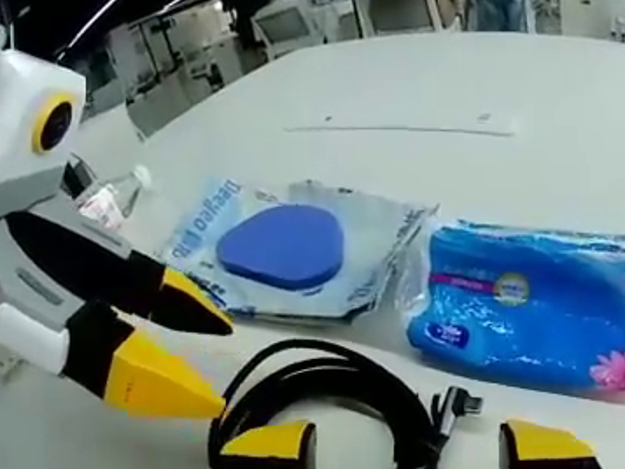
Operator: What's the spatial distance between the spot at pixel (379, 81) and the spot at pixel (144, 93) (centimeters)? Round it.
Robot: Approximately 494 centimeters
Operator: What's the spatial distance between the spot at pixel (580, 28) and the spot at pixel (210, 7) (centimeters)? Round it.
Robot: Approximately 476 centimeters
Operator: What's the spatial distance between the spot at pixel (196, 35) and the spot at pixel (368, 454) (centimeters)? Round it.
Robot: Approximately 570 centimeters
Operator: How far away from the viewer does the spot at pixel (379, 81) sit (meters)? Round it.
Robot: Approximately 0.55 meters
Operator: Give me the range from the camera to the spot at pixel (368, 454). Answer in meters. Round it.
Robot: Approximately 0.14 meters
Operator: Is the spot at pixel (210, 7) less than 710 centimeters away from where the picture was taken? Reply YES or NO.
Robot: YES
